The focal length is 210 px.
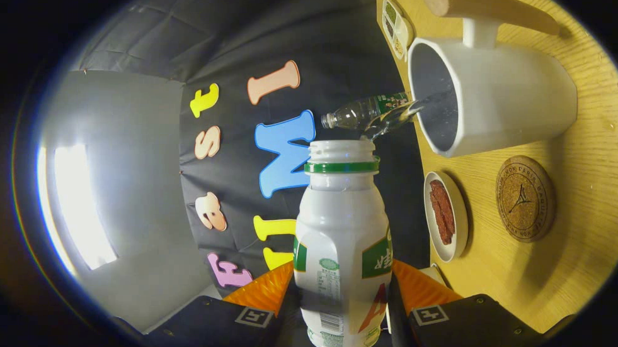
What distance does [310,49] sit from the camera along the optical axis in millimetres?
777

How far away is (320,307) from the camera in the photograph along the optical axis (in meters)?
0.096

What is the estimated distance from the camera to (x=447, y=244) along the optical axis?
0.942ft

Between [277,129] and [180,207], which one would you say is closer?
[277,129]

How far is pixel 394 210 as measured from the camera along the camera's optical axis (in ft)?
2.250

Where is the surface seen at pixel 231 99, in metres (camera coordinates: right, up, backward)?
(-0.416, 0.431, -0.956)

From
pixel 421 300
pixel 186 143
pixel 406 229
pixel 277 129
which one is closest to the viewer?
pixel 421 300

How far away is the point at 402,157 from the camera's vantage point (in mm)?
673

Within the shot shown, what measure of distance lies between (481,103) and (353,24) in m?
0.986

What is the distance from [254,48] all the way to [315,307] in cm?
114.4

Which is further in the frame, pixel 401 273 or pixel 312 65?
pixel 312 65

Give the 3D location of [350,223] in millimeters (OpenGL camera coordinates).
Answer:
(19, -27, -91)

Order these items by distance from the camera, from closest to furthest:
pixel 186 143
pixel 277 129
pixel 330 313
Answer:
pixel 330 313
pixel 277 129
pixel 186 143

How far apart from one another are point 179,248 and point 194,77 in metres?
1.408

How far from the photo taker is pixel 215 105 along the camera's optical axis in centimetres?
100.2

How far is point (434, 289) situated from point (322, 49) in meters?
0.976

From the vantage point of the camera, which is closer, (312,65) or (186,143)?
(312,65)

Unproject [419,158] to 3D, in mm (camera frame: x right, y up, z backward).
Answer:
(383, 65, -649)

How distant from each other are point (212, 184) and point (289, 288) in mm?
1067

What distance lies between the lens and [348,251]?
0.290ft

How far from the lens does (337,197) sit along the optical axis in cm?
9.6

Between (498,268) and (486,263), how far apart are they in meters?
0.037

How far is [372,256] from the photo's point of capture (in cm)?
9.0
